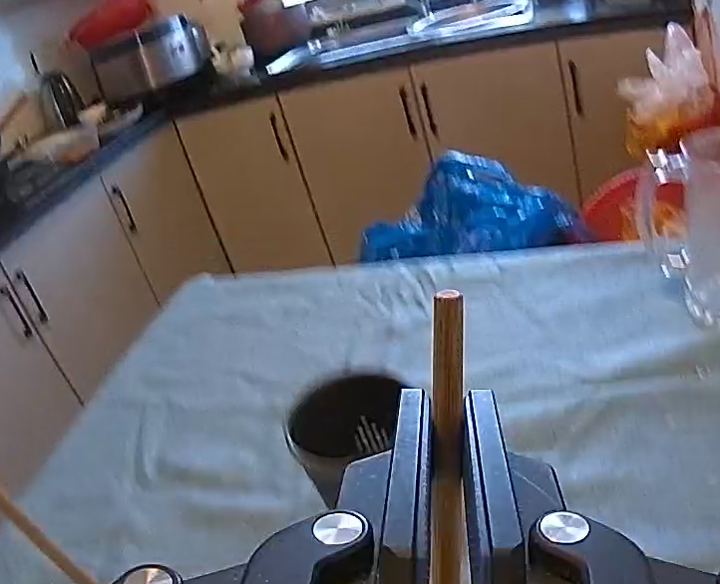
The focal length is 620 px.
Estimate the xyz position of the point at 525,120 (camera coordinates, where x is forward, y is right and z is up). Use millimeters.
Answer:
(1445, 407, 428)

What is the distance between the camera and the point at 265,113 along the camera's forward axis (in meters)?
1.631

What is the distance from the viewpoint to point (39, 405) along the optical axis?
1212 mm

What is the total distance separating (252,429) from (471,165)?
2.166 ft

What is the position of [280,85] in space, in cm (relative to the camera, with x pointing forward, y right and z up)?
(157.8, -22.3, 55.2)

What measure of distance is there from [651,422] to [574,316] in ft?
0.491

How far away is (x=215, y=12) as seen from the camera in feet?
6.676

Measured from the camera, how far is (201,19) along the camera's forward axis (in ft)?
6.759

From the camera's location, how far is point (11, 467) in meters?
1.113

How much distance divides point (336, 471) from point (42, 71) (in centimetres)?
205.8

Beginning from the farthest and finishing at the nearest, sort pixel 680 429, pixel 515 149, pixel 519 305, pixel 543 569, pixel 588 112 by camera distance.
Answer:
pixel 515 149 → pixel 588 112 → pixel 519 305 → pixel 680 429 → pixel 543 569

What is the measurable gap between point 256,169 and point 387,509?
1727 millimetres

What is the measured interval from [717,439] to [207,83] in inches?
69.11

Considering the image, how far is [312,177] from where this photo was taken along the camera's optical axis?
5.602 ft

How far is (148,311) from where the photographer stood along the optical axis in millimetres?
1593

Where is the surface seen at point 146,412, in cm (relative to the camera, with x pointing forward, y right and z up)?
(58.8, -21.8, -12.3)

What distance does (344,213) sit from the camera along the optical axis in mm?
1745

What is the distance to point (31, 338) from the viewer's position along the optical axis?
1211 mm

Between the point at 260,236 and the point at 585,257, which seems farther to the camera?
the point at 260,236

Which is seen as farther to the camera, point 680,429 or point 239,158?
point 239,158

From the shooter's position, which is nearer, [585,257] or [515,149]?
[585,257]

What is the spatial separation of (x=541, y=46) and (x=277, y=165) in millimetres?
802

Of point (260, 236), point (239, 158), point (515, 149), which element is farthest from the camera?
point (260, 236)
